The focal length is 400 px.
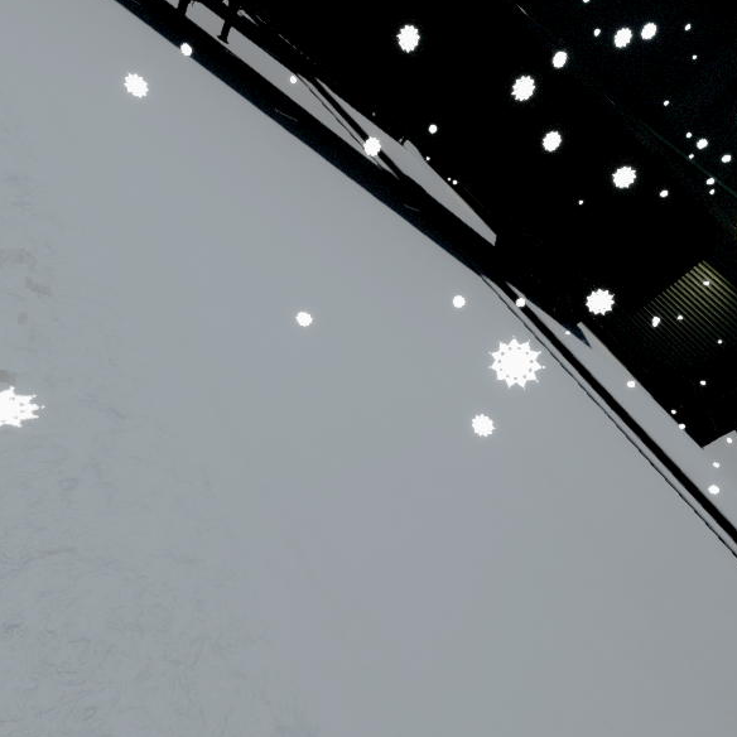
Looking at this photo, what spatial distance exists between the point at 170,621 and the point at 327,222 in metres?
5.97

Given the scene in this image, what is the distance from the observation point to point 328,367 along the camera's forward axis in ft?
13.7

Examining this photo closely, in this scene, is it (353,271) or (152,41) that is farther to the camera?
(152,41)

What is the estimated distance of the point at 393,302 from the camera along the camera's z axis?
6140mm

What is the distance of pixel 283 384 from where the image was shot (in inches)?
144

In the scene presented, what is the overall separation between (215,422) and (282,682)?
168 cm

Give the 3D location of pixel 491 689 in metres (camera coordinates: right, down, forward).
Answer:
(0.88, 2.29, 2.81)

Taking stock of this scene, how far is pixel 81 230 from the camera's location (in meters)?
3.51

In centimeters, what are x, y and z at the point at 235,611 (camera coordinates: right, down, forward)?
(-73, 134, 222)

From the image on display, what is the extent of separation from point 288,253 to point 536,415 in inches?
178

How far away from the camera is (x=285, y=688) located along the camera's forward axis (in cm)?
214

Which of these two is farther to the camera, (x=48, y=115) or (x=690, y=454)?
(x=690, y=454)

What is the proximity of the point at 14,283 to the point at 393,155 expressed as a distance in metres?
11.6

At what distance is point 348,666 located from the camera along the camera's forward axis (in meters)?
2.38

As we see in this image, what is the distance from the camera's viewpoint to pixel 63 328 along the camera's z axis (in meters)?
2.74

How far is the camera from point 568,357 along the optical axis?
9.28m

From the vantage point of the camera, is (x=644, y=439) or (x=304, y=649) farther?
(x=644, y=439)

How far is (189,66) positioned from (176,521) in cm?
894

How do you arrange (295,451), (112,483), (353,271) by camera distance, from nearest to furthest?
(112,483) < (295,451) < (353,271)

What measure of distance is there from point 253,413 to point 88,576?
1.52 metres

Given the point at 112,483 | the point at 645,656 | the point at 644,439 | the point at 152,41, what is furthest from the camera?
the point at 644,439

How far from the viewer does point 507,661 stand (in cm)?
303

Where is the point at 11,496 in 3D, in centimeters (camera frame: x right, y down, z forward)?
(-171, 62, 198)
